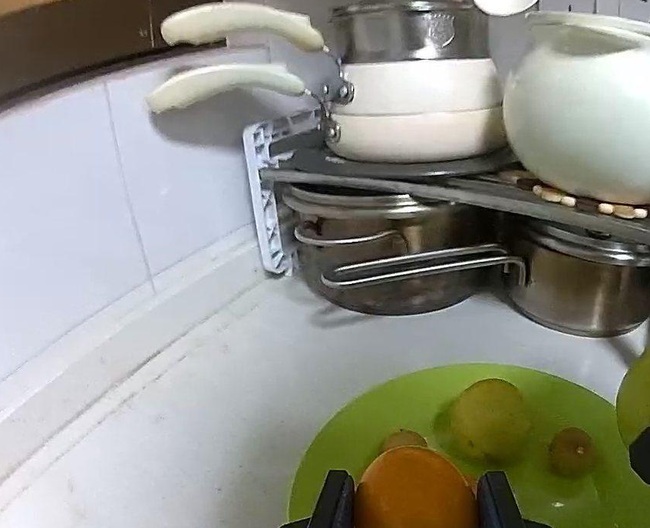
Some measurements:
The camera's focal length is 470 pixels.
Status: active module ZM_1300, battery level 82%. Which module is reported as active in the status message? The active module is reported as ZM_1300.
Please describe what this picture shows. The picture shows a kitchen counter with pots and pans stacked on and beneath a rack, and a plate of fruit in front, where a gripper is positioned at an orange, round object.
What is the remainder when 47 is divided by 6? The remainder is 5.
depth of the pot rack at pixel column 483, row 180 349mm
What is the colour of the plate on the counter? Bright green
